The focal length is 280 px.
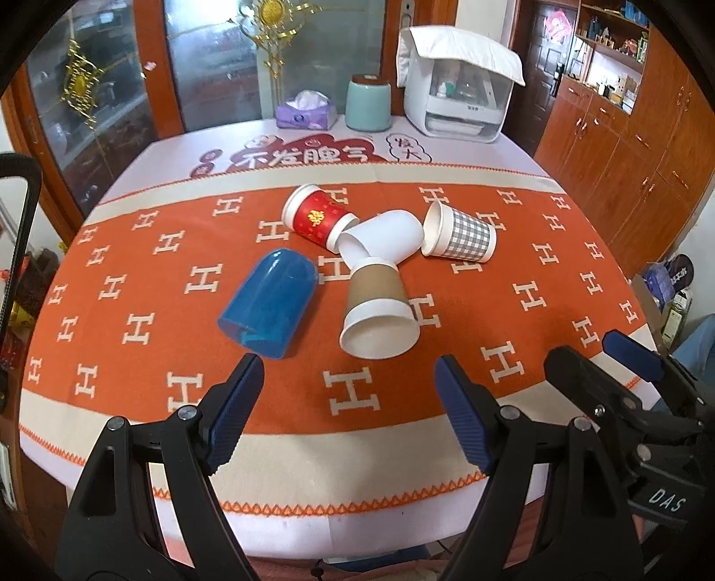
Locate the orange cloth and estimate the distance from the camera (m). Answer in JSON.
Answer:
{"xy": [134, 286], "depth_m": 0.309}

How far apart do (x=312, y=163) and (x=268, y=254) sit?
29.7 cm

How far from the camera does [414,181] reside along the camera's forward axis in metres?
0.473

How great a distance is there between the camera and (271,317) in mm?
239

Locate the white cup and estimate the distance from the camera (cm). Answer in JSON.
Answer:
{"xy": [384, 237], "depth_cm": 30.4}

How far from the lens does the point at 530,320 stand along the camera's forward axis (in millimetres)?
306

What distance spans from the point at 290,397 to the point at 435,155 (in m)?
0.552

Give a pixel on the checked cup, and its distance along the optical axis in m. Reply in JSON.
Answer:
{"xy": [460, 233], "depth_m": 0.312}

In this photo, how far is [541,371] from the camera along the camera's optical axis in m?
0.263

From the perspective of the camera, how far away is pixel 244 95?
62.8cm

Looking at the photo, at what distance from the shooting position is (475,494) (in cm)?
18.7

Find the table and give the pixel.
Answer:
(313,519)

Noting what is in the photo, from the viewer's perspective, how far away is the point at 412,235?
32.3cm

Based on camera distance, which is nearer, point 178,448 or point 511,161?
point 178,448

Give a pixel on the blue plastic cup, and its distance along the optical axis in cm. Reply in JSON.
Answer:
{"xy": [271, 309], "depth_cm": 24.3}

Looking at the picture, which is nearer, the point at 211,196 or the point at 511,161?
the point at 211,196

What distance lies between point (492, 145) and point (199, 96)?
858 millimetres

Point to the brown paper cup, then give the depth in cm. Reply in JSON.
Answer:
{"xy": [380, 309], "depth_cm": 23.1}

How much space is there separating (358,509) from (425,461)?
78 mm

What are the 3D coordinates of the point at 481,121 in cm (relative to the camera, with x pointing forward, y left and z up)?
(57.4, -34.0, 42.0)

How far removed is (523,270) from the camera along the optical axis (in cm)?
35.6

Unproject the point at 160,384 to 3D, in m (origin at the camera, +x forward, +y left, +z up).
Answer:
(0.235, 0.212, -0.114)

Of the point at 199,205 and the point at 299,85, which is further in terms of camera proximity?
the point at 299,85
